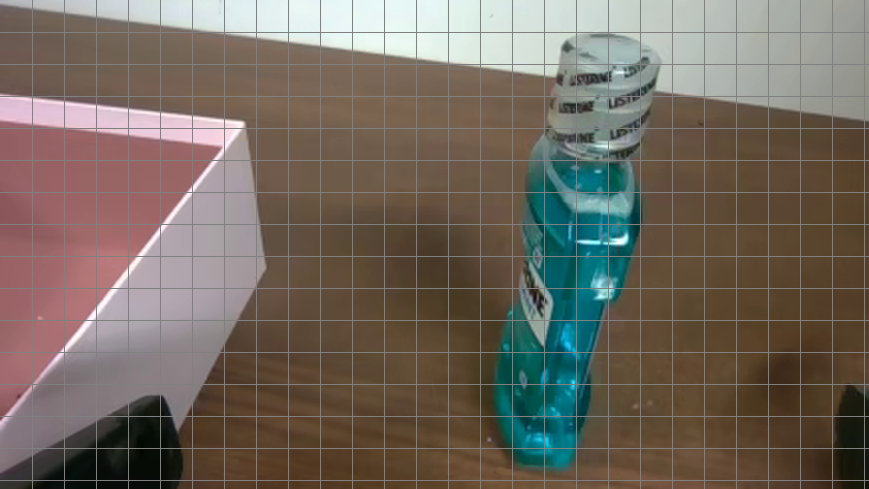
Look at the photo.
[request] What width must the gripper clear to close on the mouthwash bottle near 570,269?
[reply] ~3.7 cm
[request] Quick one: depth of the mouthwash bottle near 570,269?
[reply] ~21.1 cm
